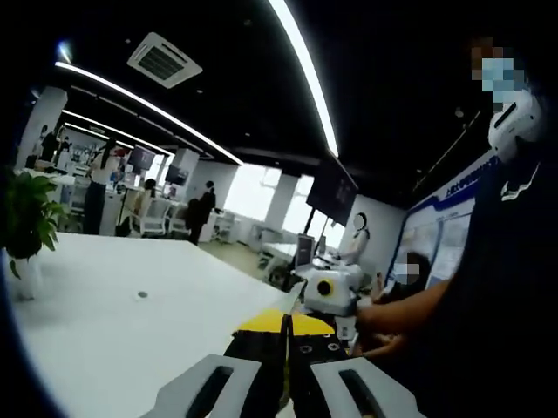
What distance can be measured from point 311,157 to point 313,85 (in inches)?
93.05

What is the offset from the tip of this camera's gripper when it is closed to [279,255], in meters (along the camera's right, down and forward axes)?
(-0.102, 0.338, 2.148)

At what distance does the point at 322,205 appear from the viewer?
105.7 centimetres

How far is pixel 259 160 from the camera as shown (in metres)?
4.991

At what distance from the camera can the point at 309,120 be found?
2.628 metres

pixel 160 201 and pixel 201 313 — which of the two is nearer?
pixel 201 313

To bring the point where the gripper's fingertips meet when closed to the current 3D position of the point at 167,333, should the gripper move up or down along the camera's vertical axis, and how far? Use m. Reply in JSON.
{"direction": "down", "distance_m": 0.245}

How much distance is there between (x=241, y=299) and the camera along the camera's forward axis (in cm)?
74.4

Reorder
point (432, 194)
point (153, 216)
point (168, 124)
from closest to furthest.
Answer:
point (153, 216) < point (432, 194) < point (168, 124)

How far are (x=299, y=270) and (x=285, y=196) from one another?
12.364ft

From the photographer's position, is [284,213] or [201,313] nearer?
[201,313]

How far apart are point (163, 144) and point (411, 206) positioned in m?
7.313

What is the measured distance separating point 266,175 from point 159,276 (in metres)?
4.654

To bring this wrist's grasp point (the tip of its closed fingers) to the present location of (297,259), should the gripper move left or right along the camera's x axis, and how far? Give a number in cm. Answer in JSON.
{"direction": "right", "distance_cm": 6.2}

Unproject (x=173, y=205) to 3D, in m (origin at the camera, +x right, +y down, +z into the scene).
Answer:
(-1.836, -0.311, 2.561)

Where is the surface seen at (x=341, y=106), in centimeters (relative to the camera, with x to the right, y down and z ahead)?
(70.3, -155.0, 199.8)

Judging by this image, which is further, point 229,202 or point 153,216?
point 229,202

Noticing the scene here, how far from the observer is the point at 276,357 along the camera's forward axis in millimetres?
62

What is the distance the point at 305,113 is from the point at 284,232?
2734 mm

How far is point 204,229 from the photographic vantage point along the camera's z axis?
11.674 ft

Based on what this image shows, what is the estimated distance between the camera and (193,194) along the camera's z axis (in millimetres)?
5394

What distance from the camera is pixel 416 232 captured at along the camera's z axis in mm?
2658

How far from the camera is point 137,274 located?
0.529 m

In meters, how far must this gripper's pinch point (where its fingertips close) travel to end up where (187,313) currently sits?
0.541

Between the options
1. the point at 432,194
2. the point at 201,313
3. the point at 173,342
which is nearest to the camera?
the point at 173,342

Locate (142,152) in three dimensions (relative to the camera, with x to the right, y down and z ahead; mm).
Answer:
(-2494, -1229, 2254)

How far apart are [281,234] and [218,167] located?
306.4cm
